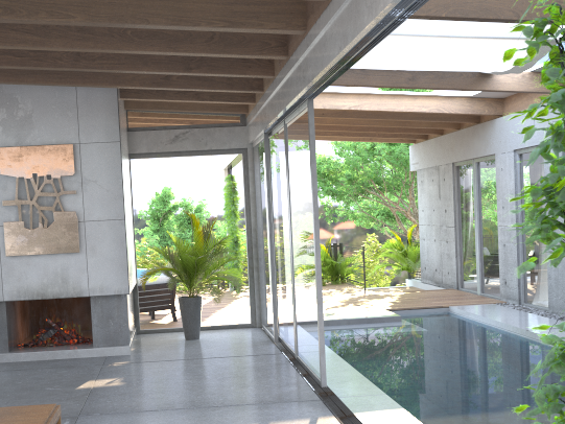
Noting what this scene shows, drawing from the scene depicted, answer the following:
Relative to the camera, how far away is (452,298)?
16.6 meters

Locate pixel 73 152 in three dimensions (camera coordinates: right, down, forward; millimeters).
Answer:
(-2590, -731, 11429)

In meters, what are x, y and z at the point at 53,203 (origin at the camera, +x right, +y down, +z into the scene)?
(-2.84, -0.11, 11.40)

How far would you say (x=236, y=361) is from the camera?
10589mm

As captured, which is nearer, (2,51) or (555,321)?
(2,51)

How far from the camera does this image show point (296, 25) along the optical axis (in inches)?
300

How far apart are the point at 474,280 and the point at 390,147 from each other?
6666 millimetres

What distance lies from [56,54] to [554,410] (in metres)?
7.93

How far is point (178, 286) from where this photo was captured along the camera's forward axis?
45.1 feet

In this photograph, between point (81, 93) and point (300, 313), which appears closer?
point (300, 313)

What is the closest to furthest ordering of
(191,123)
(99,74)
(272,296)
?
1. (99,74)
2. (272,296)
3. (191,123)

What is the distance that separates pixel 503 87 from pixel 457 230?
561 cm

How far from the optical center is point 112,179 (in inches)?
453

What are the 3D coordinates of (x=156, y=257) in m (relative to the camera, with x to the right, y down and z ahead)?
(-1.88, 0.68, 13.71)

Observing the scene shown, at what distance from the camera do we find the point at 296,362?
10.3 m

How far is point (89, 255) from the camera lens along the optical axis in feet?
37.7

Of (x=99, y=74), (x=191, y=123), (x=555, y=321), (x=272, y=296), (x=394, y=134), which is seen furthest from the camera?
(x=394, y=134)

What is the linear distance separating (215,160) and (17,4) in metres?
6.61

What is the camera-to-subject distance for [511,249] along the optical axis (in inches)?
601

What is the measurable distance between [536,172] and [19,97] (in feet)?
25.3

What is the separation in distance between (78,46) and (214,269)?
188 inches

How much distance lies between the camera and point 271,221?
12.0 metres

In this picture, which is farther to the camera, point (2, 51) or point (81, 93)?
point (81, 93)
